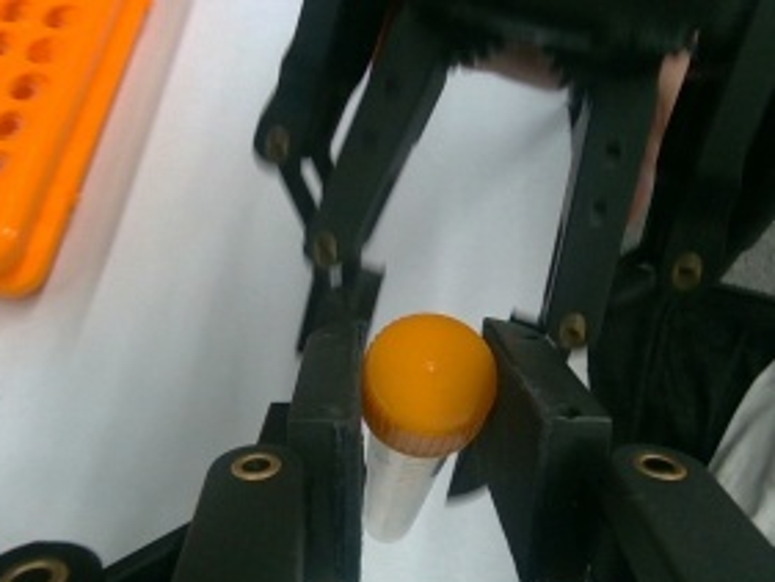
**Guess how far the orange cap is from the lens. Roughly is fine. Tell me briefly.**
The camera is 3 inches from the orange cap.

